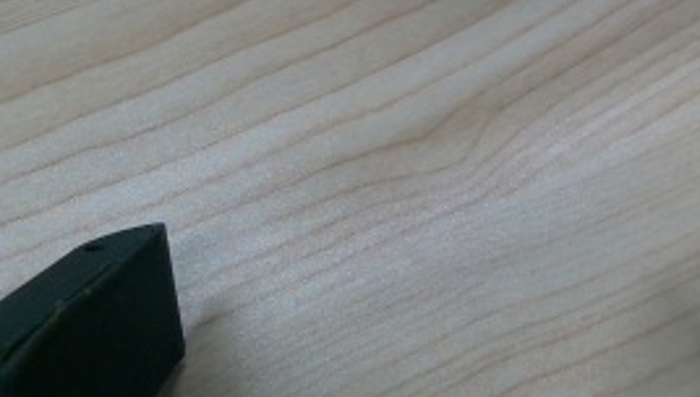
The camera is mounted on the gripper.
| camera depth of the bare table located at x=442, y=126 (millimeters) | 137 |
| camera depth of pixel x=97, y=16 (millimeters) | 163 |
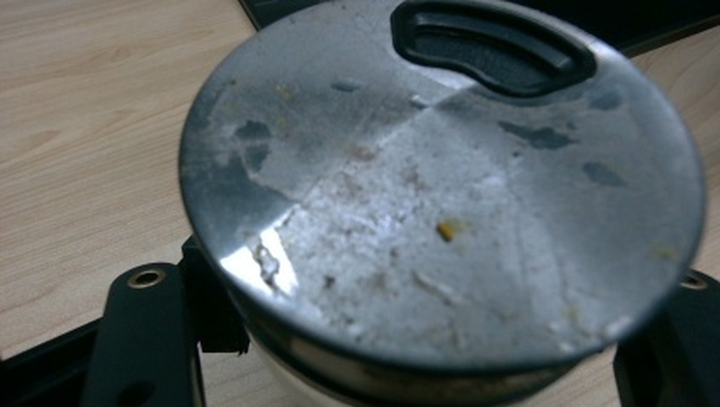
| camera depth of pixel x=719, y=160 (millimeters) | 180 |
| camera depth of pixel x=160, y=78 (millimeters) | 215 |
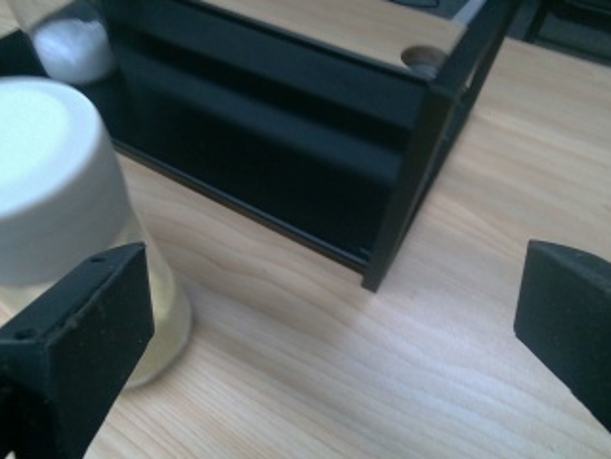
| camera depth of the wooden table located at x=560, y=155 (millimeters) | 324 |
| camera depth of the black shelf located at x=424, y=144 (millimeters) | 157 |
